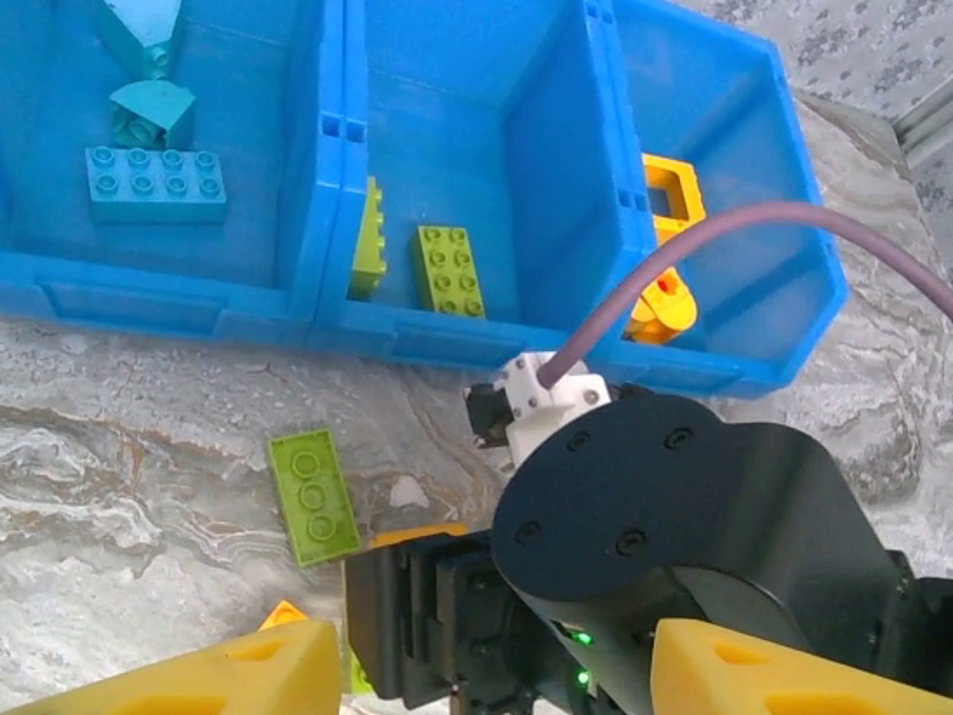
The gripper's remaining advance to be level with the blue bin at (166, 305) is 21.8cm.
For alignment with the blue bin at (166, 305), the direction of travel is left.
